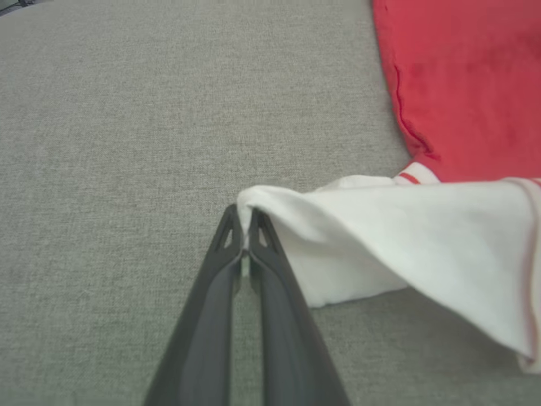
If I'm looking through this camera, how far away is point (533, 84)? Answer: The camera is 0.198 metres from point (533, 84).
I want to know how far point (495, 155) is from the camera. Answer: The camera is 0.163 metres from point (495, 155).
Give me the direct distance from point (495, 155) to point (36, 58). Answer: It's about 0.334 metres.
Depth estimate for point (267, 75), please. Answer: Depth: 0.189 metres.
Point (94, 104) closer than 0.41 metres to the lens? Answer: Yes
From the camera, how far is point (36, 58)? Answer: 0.197 metres.
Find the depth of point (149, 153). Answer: About 0.151 metres.
